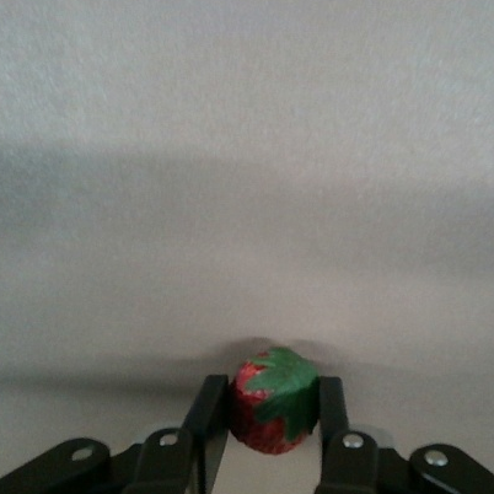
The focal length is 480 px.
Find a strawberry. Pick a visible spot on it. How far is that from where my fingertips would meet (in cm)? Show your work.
Where the fingertips would meet: pixel (272, 422), depth ≈ 16.4 cm
Strawberry: pixel (272, 403), depth ≈ 14.1 cm
Forward = object depth - fingertip depth = 14.1 - 16.4 = -2.3 cm
Right of the fingertips ≈ 0.1 cm
Down from the fingertips ≈ -1.4 cm
Total distance = √(forward² + right² + down²) = √((-2.3)² + 0.1² + (-1.4)²) = 2.7 cm
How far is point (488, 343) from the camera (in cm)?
16.9
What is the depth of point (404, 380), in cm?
17.0
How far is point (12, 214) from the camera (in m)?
0.154
